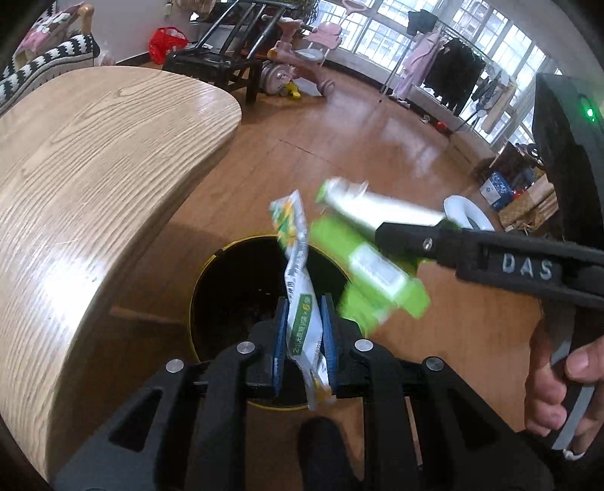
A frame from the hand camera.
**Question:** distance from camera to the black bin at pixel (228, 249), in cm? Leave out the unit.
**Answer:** 31.1

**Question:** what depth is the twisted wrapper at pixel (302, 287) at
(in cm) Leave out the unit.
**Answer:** 10.5

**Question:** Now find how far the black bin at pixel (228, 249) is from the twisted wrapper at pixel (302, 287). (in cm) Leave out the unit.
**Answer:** 23.0

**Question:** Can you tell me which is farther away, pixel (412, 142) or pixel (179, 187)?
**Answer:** pixel (412, 142)

